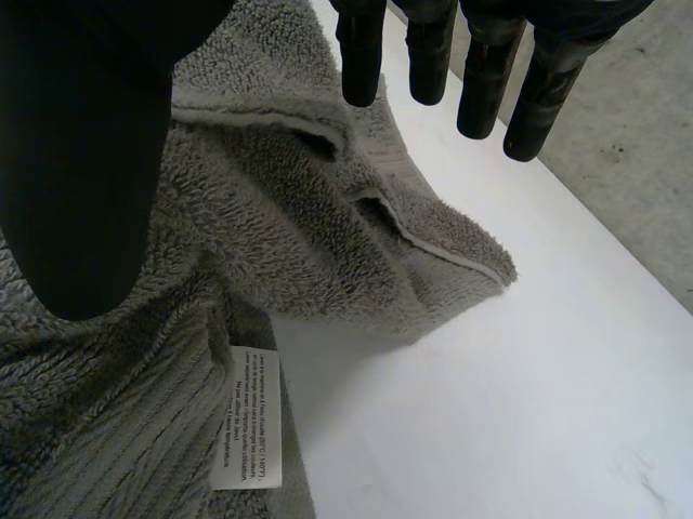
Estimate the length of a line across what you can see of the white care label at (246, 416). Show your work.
Physical size ≈ 4.8 cm
Edge pixels: (246, 347), (246, 489)
Size in pixels = 489 − 347 = 142 px
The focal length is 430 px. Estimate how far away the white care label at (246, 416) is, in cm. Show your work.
Distance from the camera = focal length × physical size / size in pixels = 430 × 4.8 / 142 = 14.5 cm
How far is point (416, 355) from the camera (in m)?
0.21
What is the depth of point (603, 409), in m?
0.27
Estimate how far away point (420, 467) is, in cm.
17.4
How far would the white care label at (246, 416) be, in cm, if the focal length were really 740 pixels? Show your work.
Distance from the camera = focal length × physical size / size in pixels = 740 × 4.8 / 142 = 25.0 cm
